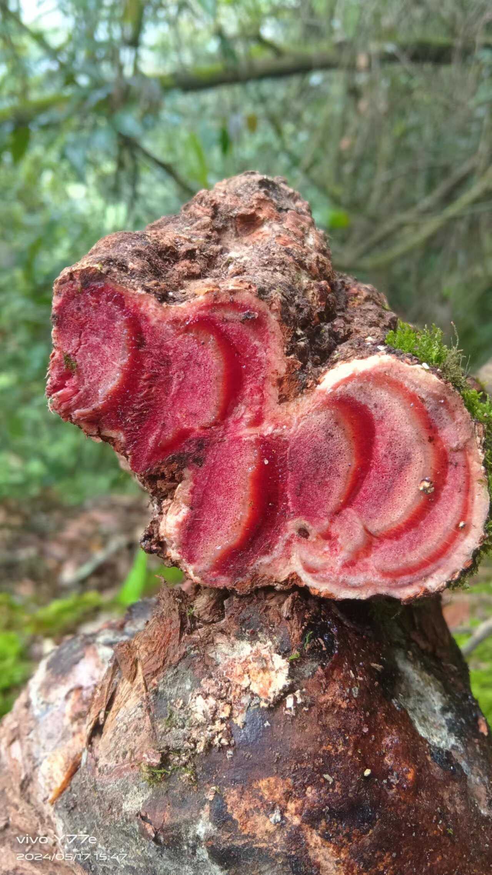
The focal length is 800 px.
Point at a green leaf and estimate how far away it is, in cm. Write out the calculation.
Pixel: (134, 581)
Edges: (124, 605), (144, 553)
Size in pixels = sqrt((144 - 124)**2 + (605 - 553)**2) = 56 px
Actual size ~ 3.3 cm
Distance = focal length * actual size / size in pixels = 800 * 3.3 / 56 = 47.1 cm
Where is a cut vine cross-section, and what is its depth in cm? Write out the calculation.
Pixel: (265, 405)
Edges: (97, 244), (454, 577)
Size in pixels = sqrt((454 - 97)**2 + (577 - 244)**2) = 488 px
Actual size ~ 13.6 cm
Distance = focal length * actual size / size in pixels = 800 * 13.6 / 488 = 22.3 cm
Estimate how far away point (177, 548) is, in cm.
22.8
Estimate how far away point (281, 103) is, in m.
0.58
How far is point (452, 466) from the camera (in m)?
0.21
